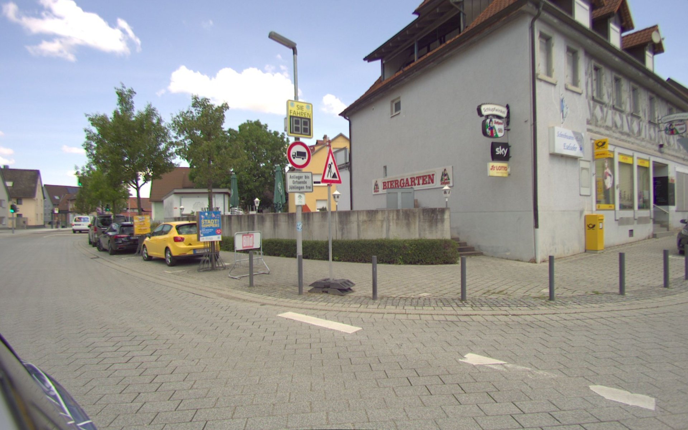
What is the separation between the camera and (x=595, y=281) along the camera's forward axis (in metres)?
7.64

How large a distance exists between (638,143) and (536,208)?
9.59m

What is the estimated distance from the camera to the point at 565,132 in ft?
36.8

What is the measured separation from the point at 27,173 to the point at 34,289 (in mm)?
75124

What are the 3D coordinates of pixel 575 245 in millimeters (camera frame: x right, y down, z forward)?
(7878, 1042, 11906)

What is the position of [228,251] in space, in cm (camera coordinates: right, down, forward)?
(-492, 163, 1603)

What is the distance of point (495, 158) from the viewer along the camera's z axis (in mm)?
11663

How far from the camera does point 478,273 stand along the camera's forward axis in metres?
8.80

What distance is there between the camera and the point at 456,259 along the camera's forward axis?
1052cm

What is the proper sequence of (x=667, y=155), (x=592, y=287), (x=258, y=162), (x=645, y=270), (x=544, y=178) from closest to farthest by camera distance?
1. (x=592, y=287)
2. (x=645, y=270)
3. (x=544, y=178)
4. (x=667, y=155)
5. (x=258, y=162)

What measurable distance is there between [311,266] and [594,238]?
31.8ft

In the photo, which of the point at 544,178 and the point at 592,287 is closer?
the point at 592,287

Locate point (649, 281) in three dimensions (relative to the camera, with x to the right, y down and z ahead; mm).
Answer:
(6612, 1391, 7608)

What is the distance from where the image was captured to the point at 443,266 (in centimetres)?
1034

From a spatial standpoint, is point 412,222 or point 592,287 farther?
point 412,222

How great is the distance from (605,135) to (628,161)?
227 cm

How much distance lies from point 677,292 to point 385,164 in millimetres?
12376

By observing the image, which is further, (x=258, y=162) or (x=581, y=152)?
(x=258, y=162)

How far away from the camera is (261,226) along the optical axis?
619 inches

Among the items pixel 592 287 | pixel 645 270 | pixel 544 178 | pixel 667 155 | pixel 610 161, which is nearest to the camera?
pixel 592 287

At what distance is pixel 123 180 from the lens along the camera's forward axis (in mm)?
14854

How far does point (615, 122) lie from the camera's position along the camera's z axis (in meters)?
14.5

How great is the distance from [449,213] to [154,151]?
1213cm
